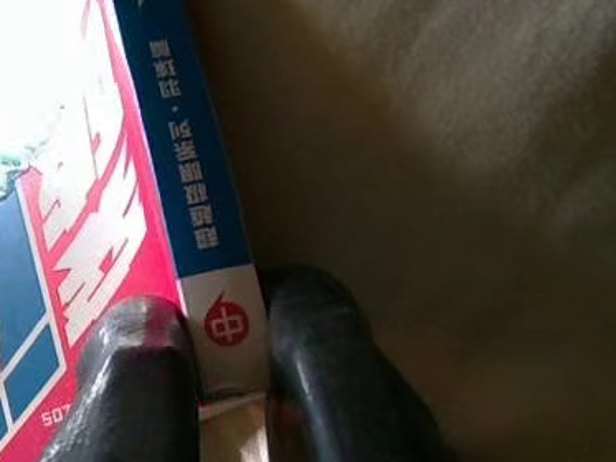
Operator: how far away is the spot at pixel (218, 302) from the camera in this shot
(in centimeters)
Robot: 8.8 cm
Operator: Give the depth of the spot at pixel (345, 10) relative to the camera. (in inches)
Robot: 3.9 in
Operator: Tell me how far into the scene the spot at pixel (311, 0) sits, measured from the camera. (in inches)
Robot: 3.9 in
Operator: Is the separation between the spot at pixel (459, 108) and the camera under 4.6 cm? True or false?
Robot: false
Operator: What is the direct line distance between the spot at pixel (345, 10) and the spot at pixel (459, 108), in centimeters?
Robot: 2.1 cm
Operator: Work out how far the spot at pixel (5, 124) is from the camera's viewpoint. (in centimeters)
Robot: 13.2 cm
